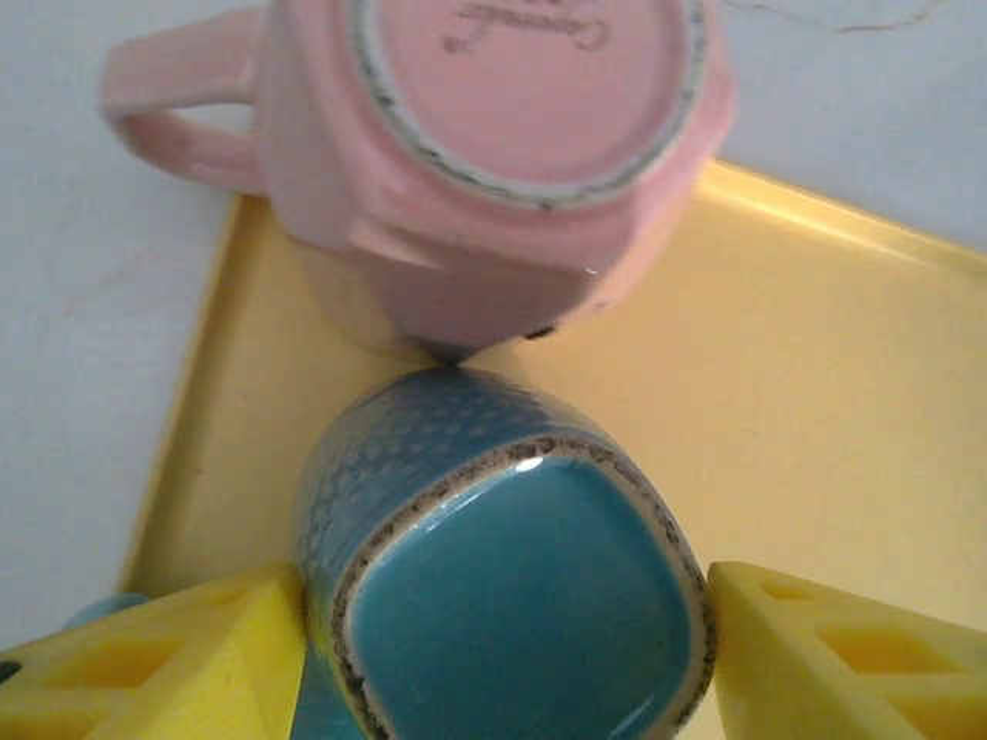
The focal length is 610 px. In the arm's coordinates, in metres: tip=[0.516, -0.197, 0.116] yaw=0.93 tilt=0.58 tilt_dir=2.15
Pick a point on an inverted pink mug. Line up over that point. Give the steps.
Inverted pink mug: at (494, 139)
Spot straight below the gripper: (504, 594)
Gap right in the picture ≈ -0.006 m
Gap up in the picture ≈ 0.060 m
Picture right, in the arm's axes = (cos(yaw), sin(yaw)) = (cos(0.93), sin(0.93)) = (0.598, 0.802)
Picture up, in the arm's axes = (-sin(yaw), cos(yaw)) = (-0.802, 0.598)
Move = gap right × picture right + gap up × picture up = -0.006 × (0.598, 0.802) + 0.060 × (-0.802, 0.598) = (-0.052, 0.031) m
New position = tip + move = (0.516, -0.197) + (-0.052, 0.031) = (0.464, -0.166) m
Distance to move = √((-0.052)² + 0.031²) = 0.061 m
Lined up to begin with (within 0.02 m)? 0.061 ≥ 0.02, so no
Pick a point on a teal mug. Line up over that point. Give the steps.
Teal mug: at (463, 463)
Spot straight below the gripper: (504, 594)
Gap right in the picture ≈ -0.008 m
Gap up in the picture ≈ 0.021 m
Picture right, in the arm's axes = (cos(yaw), sin(yaw)) = (cos(0.93), sin(0.93)) = (0.598, 0.802)
Picture up, in the arm's axes = (-sin(yaw), cos(yaw)) = (-0.802, 0.598)
Move = gap right × picture right + gap up × picture up = -0.008 × (0.598, 0.802) + 0.021 × (-0.802, 0.598) = (-0.022, 0.006) m
New position = tip + move = (0.516, -0.197) + (-0.022, 0.006) = (0.494, -0.191) m
Distance to move = √((-0.022)² + 0.006²) = 0.023 m
Lined up to begin with (within 0.02 m)? 0.023 ≥ 0.02, so no
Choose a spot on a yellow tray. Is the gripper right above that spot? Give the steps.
Yellow tray: at (833, 386)
Spot straight below the gripper: (504, 594)
Gap right in the picture ≈ 0.137 m
Gap up in the picture ≈ 0.039 m
Picture right, in the arm's axes = (cos(yaw), sin(yaw)) = (cos(0.93), sin(0.93)) = (0.598, 0.802)
Picture up, in the arm's axes = (-sin(yaw), cos(yaw)) = (-0.802, 0.598)
Move = gap right × picture right + gap up × picture up = 0.137 × (0.598, 0.802) + 0.039 × (-0.802, 0.598) = (0.051, 0.133) m
New position = tip + move = (0.516, -0.197) + (0.051, 0.133) = (0.567, -0.064) m
Distance to move = √(0.051² + 0.133²) = 0.142 m
Lined up (within 0.02 m)? 0.142 ≥ 0.02, so no
